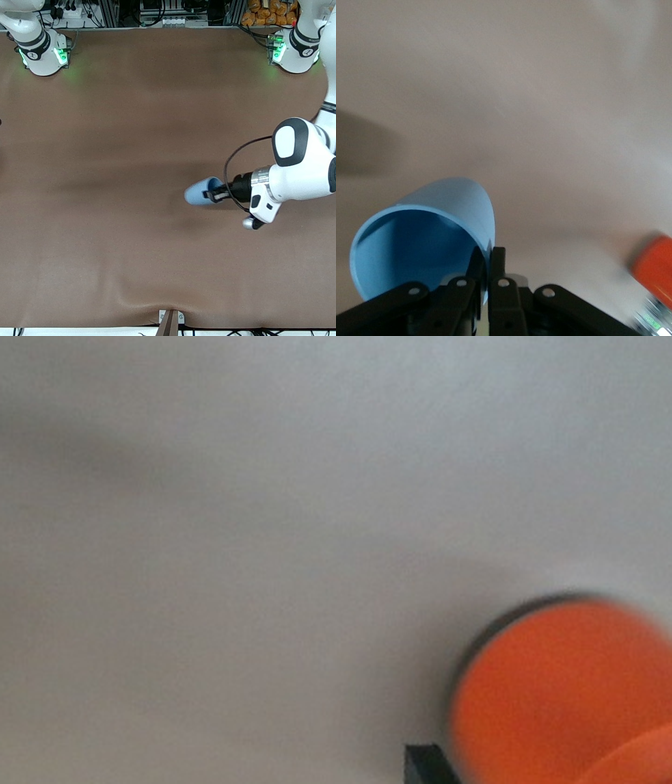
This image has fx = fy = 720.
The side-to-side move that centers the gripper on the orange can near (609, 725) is 0.215 m right.
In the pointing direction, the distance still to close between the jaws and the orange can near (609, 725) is 0.217 m.
